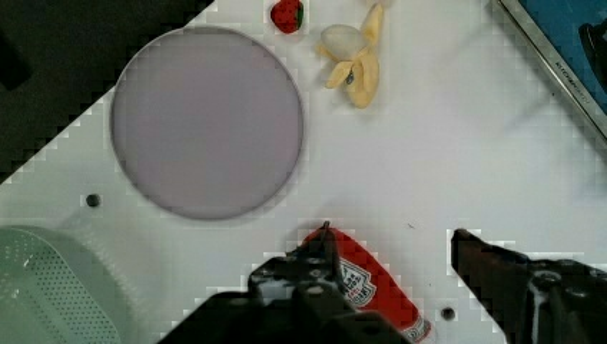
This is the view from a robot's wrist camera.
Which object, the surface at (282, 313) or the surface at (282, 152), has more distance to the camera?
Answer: Probably the surface at (282, 152).
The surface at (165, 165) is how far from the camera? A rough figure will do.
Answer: I'd estimate 54 centimetres.
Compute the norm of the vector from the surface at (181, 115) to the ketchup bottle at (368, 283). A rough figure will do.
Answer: Estimated: 31 centimetres.
